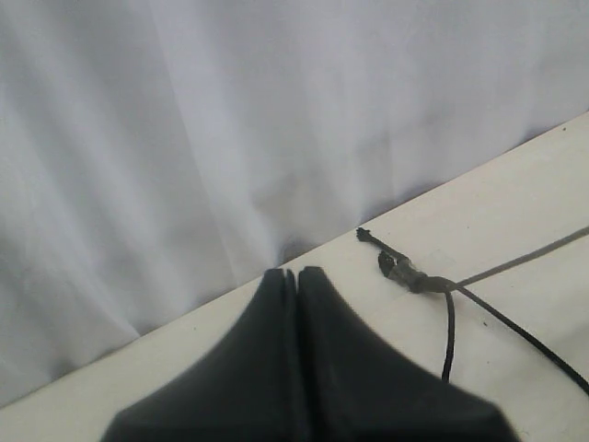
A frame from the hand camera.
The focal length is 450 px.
which farther the spot at x=496, y=57 or the spot at x=238, y=373: The spot at x=496, y=57
camera proximity the spot at x=479, y=411 vs the spot at x=234, y=222: The spot at x=479, y=411
depth of the spot at x=480, y=154: 69.6 cm
the spot at x=162, y=159 depth: 46.8 cm
